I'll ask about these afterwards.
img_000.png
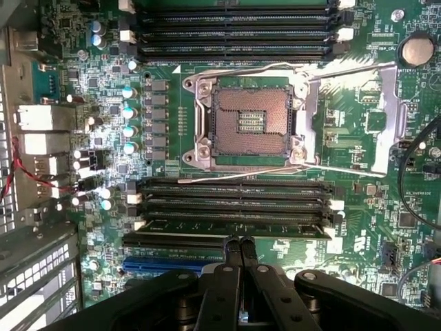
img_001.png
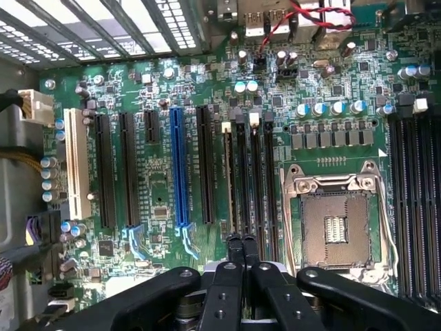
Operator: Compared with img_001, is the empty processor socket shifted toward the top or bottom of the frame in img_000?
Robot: top
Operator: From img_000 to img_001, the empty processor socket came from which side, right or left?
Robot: left
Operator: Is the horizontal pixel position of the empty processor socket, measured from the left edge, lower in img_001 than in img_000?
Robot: no
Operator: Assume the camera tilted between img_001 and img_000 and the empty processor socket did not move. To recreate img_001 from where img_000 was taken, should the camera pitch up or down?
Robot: up
